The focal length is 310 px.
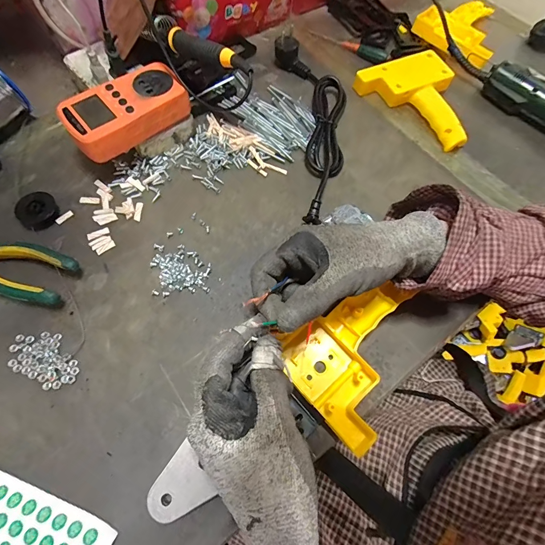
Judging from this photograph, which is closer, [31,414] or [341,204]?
[31,414]

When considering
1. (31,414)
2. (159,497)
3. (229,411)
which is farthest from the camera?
(31,414)

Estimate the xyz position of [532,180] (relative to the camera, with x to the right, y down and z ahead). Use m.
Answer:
(0.334, -0.118, 0.404)

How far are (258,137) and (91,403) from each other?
0.335 m

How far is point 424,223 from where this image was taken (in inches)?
9.57

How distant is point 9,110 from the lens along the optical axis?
367 millimetres

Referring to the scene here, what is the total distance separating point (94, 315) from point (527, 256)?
15.53 inches

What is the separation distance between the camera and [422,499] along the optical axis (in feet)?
1.076

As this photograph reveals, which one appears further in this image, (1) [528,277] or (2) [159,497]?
(1) [528,277]

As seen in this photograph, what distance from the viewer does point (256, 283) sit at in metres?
0.240

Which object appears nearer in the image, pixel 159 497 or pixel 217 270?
pixel 159 497

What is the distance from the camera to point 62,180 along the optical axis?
360 mm

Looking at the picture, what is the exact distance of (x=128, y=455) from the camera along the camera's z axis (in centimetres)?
25.7

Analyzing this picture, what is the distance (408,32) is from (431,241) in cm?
45.1

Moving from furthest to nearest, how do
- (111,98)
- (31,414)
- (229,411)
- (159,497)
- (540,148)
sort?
(540,148) > (111,98) > (31,414) > (159,497) > (229,411)

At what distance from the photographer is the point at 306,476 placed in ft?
0.587

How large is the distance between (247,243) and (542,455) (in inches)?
11.97

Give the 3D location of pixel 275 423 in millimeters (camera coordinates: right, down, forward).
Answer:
(2, 89, 185)

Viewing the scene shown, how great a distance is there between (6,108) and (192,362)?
0.366 metres

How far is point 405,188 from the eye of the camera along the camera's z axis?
38.4 cm

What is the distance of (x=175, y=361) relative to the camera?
11.48 inches

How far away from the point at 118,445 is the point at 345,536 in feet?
0.909

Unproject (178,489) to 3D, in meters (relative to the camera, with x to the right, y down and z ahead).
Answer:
(-0.072, 0.166, 0.240)
